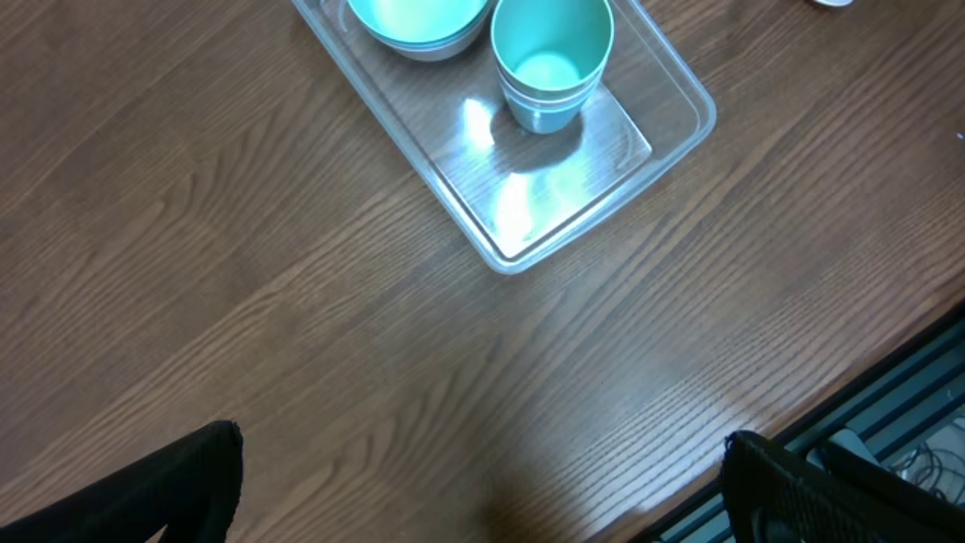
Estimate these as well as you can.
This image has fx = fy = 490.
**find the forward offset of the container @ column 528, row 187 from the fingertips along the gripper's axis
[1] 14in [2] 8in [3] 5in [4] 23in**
[1]

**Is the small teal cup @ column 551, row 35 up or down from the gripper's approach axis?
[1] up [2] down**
[1]

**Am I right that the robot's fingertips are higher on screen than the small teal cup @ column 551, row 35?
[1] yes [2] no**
[2]

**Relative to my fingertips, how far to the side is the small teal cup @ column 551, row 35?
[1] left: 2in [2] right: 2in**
[2]

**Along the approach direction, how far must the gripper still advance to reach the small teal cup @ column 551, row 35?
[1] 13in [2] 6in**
[1]

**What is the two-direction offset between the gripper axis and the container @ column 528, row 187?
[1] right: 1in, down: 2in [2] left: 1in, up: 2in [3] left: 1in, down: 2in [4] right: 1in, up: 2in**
[1]

